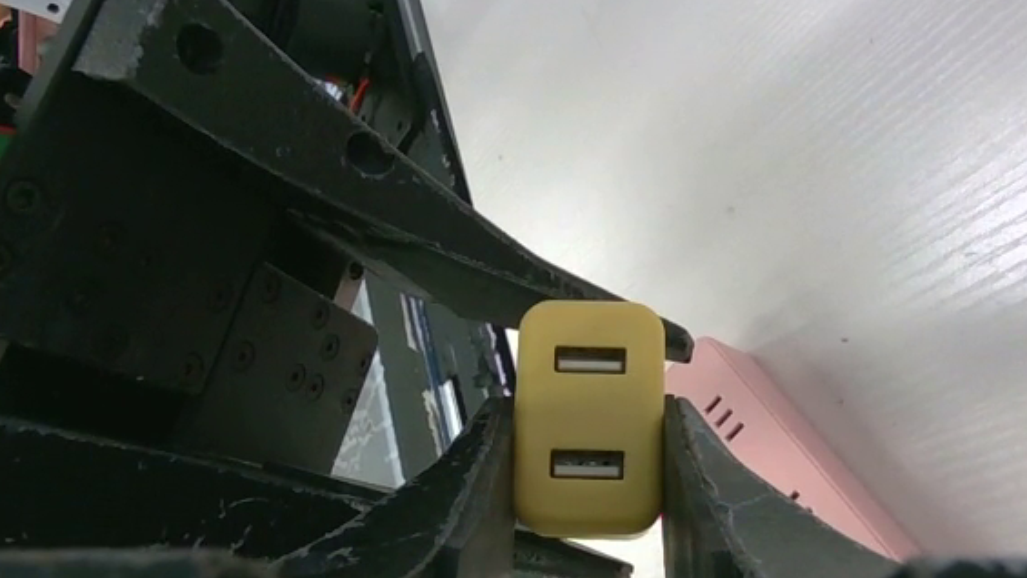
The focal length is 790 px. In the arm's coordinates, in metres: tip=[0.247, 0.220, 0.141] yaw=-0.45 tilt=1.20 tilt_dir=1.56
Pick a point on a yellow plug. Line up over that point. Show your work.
Yellow plug: pixel (593, 342)
Where the gripper would land: (914, 411)
Gap right in the image ≈ 0.011 m (as if seen from straight overhead; perspective puts the point's pixel left of the landing spot)
Gap up in the image ≈ 0.012 m
Image right, in the arm's axes = (cos(yaw), sin(yaw)) = (cos(-0.45), sin(-0.45)) = (0.900, -0.435)
Image up, in the arm's axes = (-sin(yaw), cos(yaw)) = (0.435, 0.900)
Move = gap right * image right + gap up * image up = 0.011 * (0.900, -0.435) + 0.012 * (0.435, 0.900) = (0.015, 0.006) m
Target = tip + move = (0.247, 0.220) + (0.015, 0.006) = (0.262, 0.226) m
Length of the move = sqrt(0.015^2 + 0.006^2) = 0.016 m
Lined up to begin with (within 0.02 m)? 0.016 < 0.02, so yes
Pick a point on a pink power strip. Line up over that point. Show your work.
Pink power strip: pixel (722, 382)
Where the gripper would land: (914, 411)
Gap right in the image ≈ -0.054 m
Gap up in the image ≈ 0.010 m
Image right, in the arm's axes = (cos(yaw), sin(yaw)) = (cos(-0.45), sin(-0.45)) = (0.900, -0.435)
Image up, in the arm's axes = (-sin(yaw), cos(yaw)) = (0.435, 0.900)
Move = gap right * image right + gap up * image up = -0.054 * (0.900, -0.435) + 0.010 * (0.435, 0.900) = (-0.044, 0.032) m
Target = tip + move = (0.247, 0.220) + (-0.044, 0.032) = (0.203, 0.252) m
Length of the move = sqrt((-0.044)^2 + 0.032^2) = 0.054 m
Lined up to begin with (within 0.02 m)? 0.054 >= 0.02, so no
